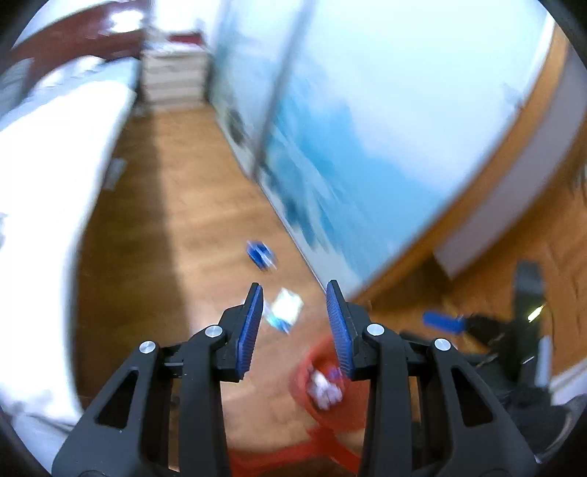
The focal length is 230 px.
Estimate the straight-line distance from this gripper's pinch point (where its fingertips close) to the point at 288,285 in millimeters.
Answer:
710

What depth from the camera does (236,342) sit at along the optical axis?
7.2 centimetres

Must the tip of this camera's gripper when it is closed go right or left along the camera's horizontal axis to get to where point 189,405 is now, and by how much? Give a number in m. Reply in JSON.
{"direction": "left", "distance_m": 0.027}

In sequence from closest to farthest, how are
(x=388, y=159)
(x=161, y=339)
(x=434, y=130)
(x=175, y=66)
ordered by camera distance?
(x=434, y=130)
(x=388, y=159)
(x=161, y=339)
(x=175, y=66)

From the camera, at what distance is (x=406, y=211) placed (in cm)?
47.9

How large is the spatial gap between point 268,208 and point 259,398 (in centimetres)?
78.2

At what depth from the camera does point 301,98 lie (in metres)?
0.67

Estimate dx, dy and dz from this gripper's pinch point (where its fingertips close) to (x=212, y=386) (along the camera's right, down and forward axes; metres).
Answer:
(-0.023, 0.008, -0.080)

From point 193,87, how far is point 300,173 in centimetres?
134.4

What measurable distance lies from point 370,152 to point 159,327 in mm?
801

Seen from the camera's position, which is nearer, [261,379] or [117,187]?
[261,379]

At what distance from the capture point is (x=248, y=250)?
820 mm

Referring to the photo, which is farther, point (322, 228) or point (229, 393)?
point (322, 228)

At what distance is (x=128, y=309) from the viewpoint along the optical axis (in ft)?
1.87

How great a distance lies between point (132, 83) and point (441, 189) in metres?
1.37

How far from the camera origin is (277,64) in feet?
2.29

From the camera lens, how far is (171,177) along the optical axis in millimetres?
975

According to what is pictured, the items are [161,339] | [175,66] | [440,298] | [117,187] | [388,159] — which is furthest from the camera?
[175,66]

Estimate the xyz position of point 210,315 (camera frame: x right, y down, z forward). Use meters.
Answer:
(-0.270, 0.258, 0.668)

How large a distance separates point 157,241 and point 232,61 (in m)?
1.13

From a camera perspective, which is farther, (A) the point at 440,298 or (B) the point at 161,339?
(A) the point at 440,298

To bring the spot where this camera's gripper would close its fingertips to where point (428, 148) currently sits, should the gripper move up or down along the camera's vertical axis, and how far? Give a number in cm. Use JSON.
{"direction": "up", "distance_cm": 21.8}

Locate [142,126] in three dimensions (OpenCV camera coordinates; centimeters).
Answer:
(-104.7, -75.8, 117.1)

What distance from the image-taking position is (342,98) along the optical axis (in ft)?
1.76

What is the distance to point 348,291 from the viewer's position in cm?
72.9

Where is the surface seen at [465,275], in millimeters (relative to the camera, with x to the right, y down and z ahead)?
(852, 197, 869)

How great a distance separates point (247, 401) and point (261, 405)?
4.4 cm
